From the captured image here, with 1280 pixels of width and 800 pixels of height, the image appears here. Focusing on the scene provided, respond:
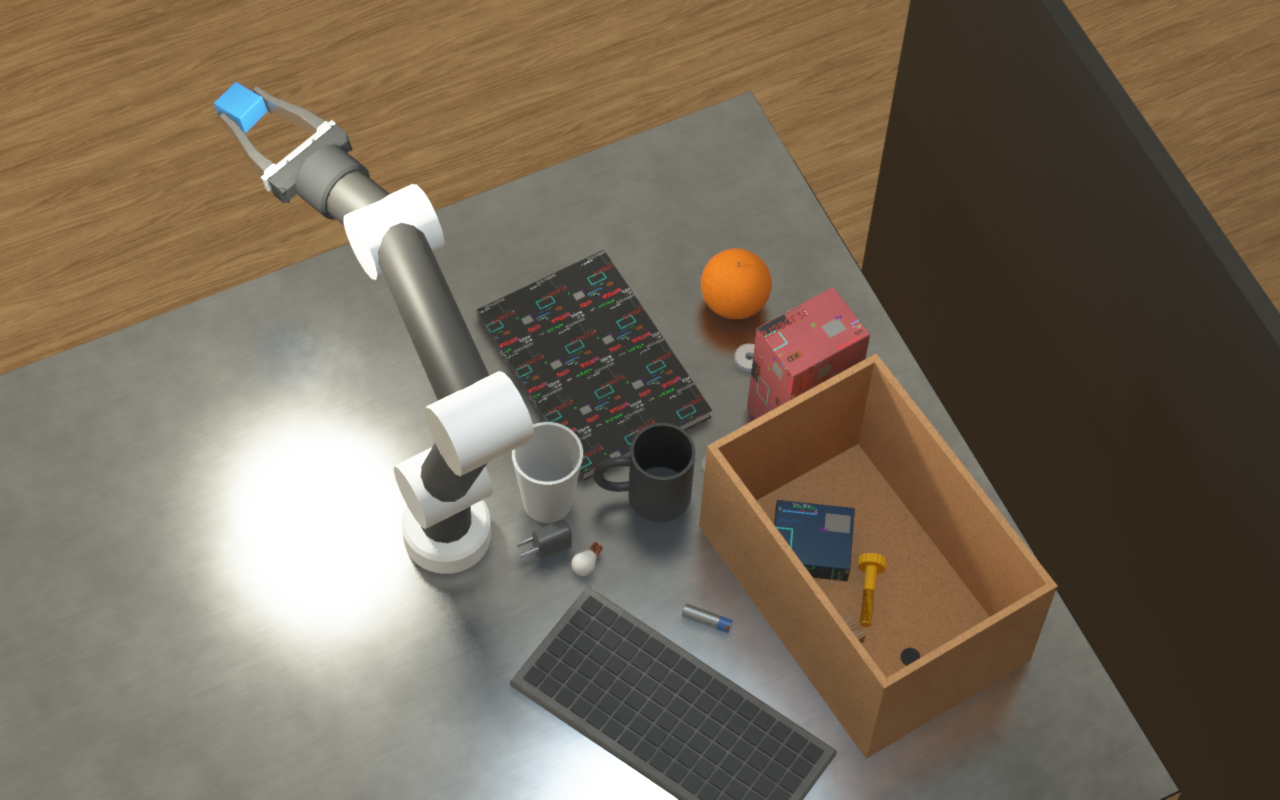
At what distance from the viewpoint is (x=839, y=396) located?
8.992ft

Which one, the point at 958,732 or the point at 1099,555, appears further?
the point at 1099,555

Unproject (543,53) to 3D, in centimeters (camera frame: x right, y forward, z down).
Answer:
(-14.9, 425.4, -53.4)

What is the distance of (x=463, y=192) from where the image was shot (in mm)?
4121

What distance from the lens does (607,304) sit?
115.30 inches

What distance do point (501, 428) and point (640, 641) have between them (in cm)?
39.5

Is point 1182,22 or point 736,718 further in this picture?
point 1182,22

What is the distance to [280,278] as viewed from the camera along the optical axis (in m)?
2.952

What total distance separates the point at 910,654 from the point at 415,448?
552mm

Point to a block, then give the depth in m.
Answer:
(241,106), 2.757 m

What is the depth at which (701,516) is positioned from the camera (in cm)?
279.4

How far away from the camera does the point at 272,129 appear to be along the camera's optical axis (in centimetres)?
416.8

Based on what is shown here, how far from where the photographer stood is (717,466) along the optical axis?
2.672m

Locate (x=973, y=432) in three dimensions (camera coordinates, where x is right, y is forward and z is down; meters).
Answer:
(0.416, 3.444, 0.041)

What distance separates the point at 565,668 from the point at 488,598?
0.116m

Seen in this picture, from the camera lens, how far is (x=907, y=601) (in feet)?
9.118

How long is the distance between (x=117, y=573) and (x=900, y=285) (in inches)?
45.65

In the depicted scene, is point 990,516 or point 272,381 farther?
point 272,381

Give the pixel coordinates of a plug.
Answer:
(549, 540)
